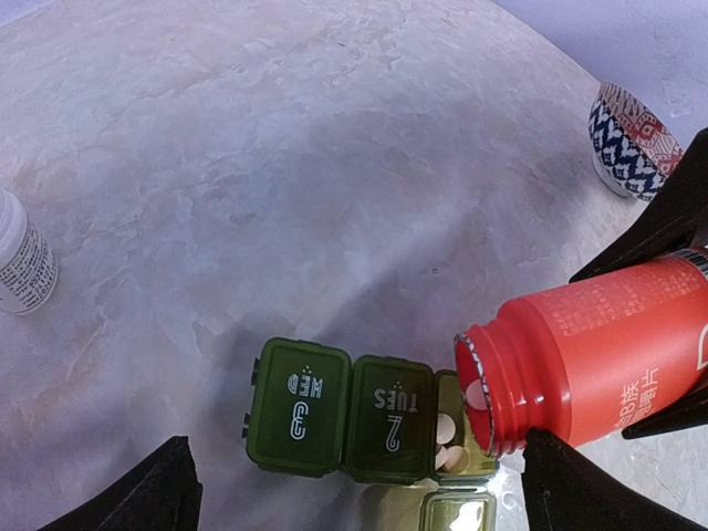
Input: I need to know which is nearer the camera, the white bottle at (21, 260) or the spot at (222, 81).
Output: the white bottle at (21, 260)
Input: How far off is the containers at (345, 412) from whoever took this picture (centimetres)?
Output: 11.5 centimetres
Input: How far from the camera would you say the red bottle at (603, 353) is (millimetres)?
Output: 85 millimetres
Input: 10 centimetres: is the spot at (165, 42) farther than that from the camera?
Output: yep
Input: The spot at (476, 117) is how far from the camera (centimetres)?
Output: 25.7 centimetres
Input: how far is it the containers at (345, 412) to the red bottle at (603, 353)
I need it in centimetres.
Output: 7.6 centimetres
